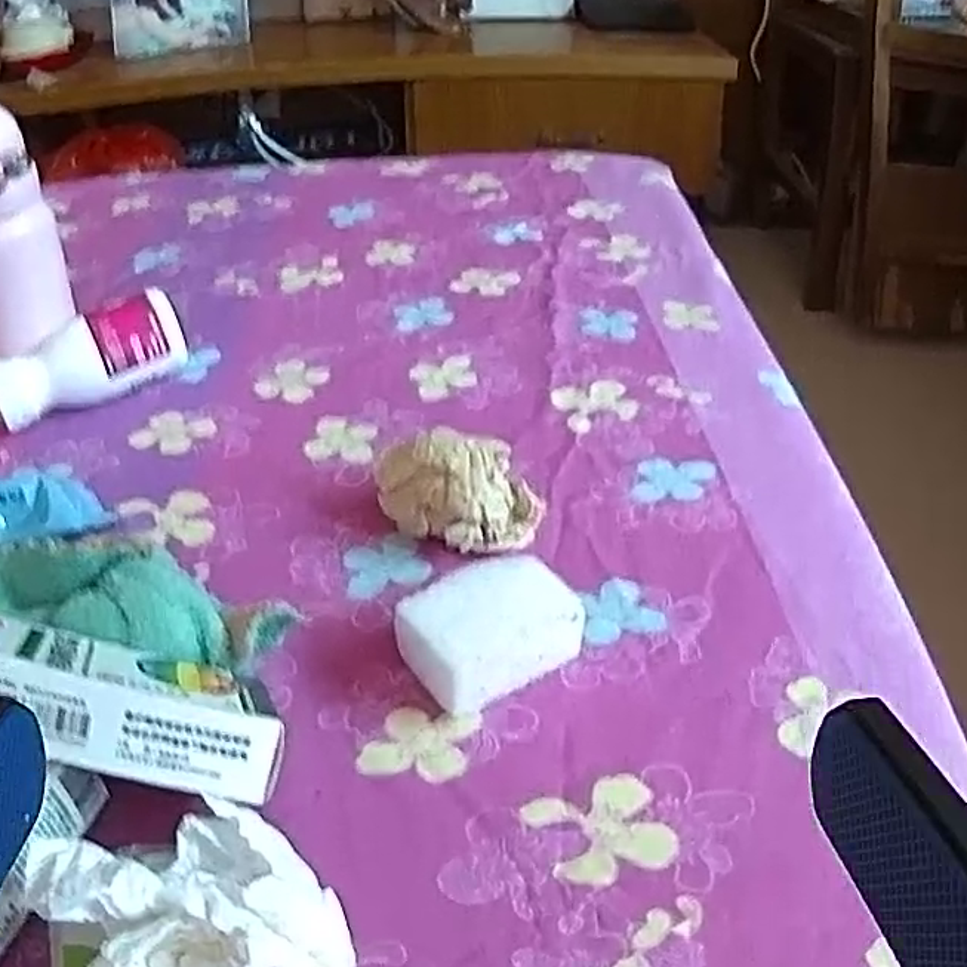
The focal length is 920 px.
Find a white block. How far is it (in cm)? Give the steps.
Location: (499, 624)
Opposite edges: (459, 568), (523, 687)
Apparent span = √((523 - 459)² + (687 - 568)²) = 135 px
Actual span ≈ 4.9 cm
Distance = focal length · actual span / apparent span = 920 · 4.9 / 135 = 33.4 cm
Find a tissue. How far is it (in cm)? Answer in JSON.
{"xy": [237, 917], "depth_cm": 20.4}
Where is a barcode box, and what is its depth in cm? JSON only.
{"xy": [113, 710], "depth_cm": 25.0}
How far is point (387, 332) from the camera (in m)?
0.540
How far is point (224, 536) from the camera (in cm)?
39.9
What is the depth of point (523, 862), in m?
0.266
